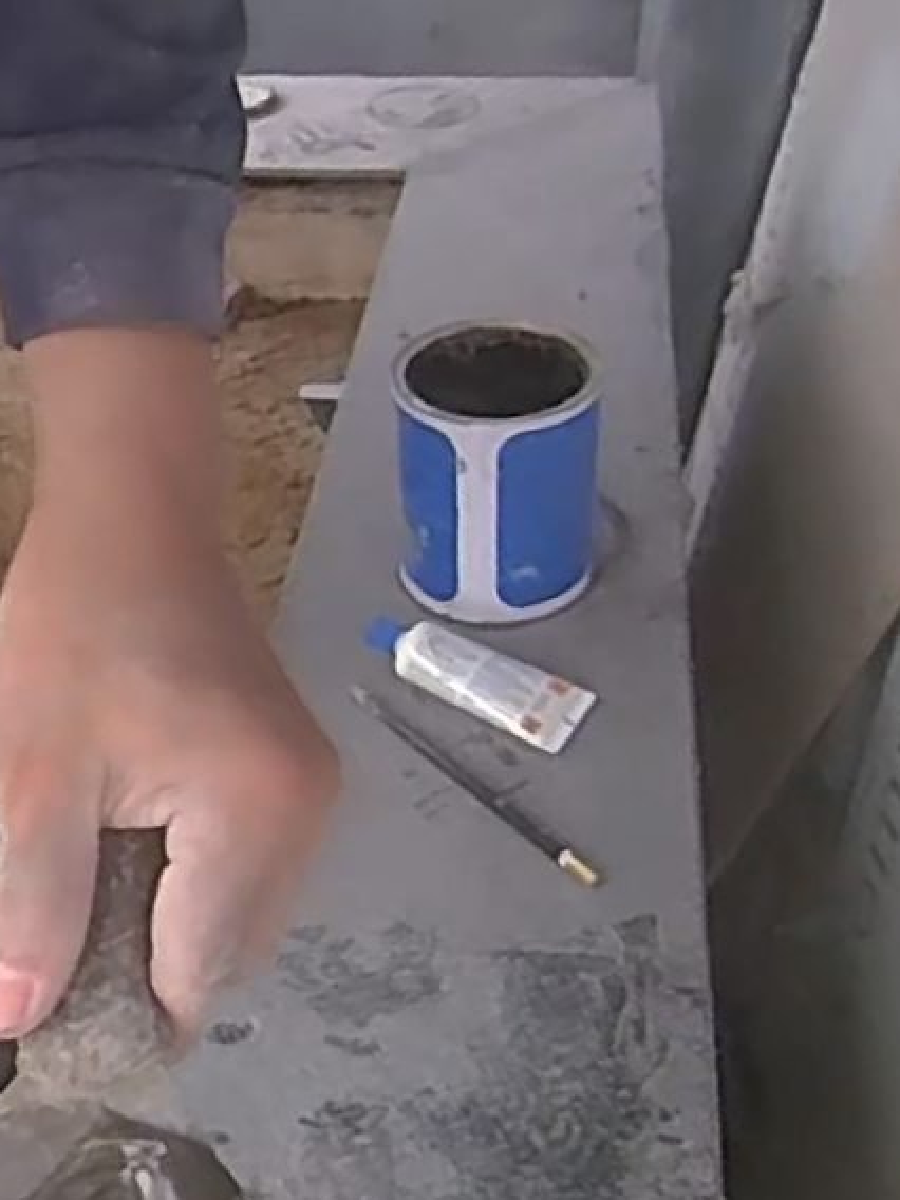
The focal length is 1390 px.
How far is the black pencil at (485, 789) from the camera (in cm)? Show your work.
Edge pixels: (354, 690), (599, 886)
True size across the view ≈ 14.2 cm
Size in the image = √((599 − 354)² + (886 − 690)²) = 314 px
Depth = focal length × true size / size in the image = 1390 × 14.2 / 314 = 62.9 cm
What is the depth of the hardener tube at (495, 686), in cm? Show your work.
Edge pixels: (365, 632), (581, 727)
True size across the view ≈ 11.4 cm
Size in the image = √((581 − 365)² + (727 − 632)²) = 236 px
Depth = focal length × true size / size in the image = 1390 × 11.4 / 236 = 67.1 cm
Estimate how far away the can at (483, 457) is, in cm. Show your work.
Edge pixels: (496, 324), (496, 626)
True size across the view ≈ 15.5 cm
Size in the image = 626 − 324 = 302 px
Depth = focal length × true size / size in the image = 1390 × 15.5 / 302 = 71.3 cm
